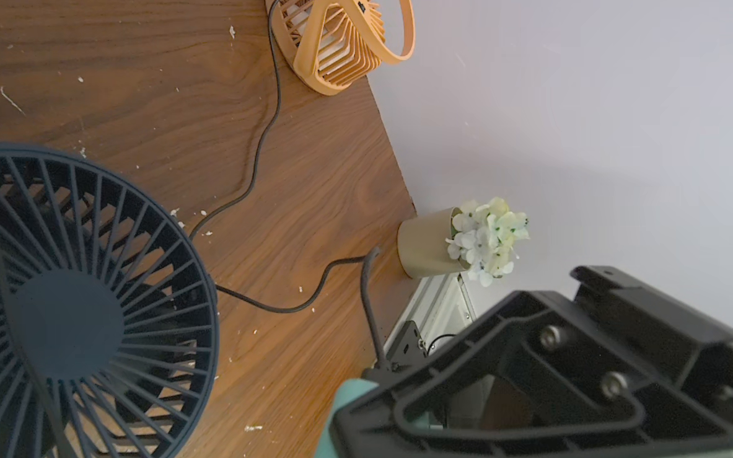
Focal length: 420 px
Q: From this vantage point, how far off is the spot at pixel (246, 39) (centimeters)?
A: 40.0 cm.
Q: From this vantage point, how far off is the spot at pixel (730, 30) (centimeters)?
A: 46.0 cm.
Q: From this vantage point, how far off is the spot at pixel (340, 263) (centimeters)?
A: 44.8 cm.
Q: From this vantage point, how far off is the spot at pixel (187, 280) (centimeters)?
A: 18.7 cm.
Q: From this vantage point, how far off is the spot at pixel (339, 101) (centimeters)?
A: 52.4 cm.
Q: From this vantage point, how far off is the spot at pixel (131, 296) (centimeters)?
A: 16.6 cm.
